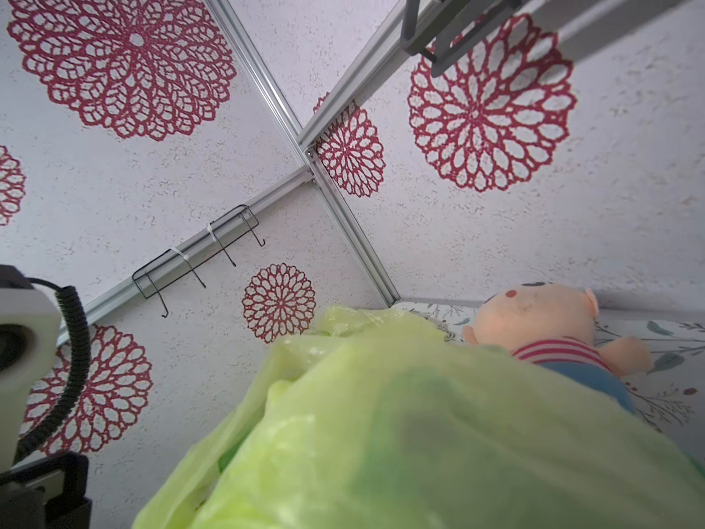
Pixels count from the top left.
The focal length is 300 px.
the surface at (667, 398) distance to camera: 29.1 cm
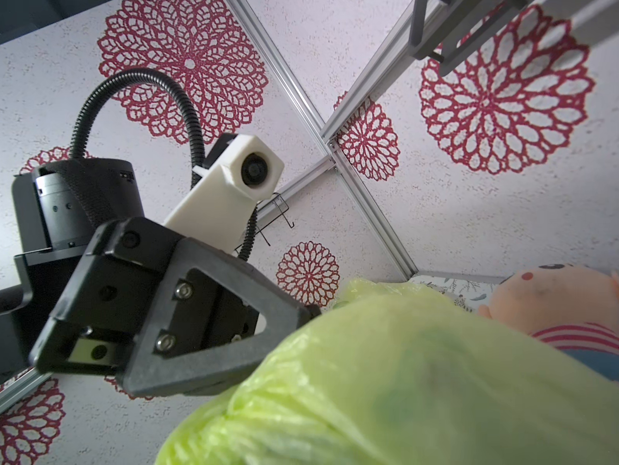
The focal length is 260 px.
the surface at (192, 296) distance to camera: 12.2 cm
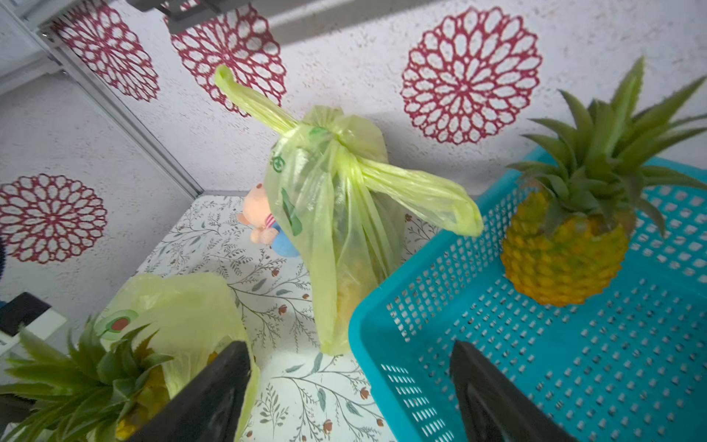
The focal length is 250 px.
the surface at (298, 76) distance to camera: 40.2 cm
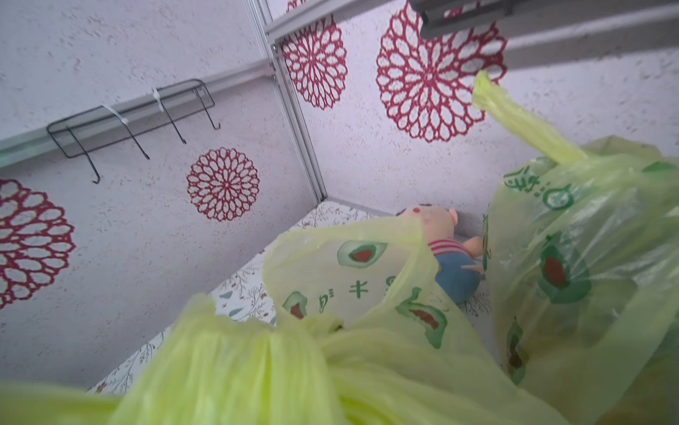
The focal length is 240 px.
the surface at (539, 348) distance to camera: 19.4 cm
